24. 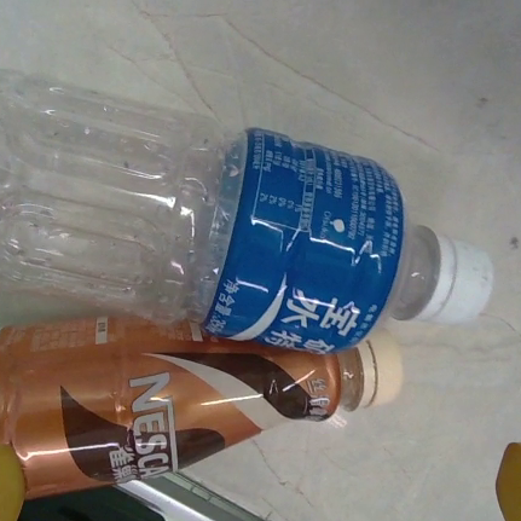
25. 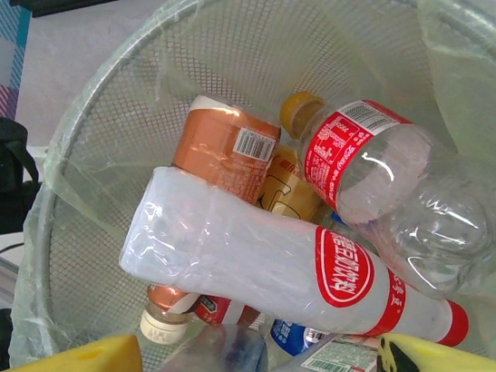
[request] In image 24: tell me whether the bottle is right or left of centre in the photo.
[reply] Left
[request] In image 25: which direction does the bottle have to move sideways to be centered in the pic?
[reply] Left
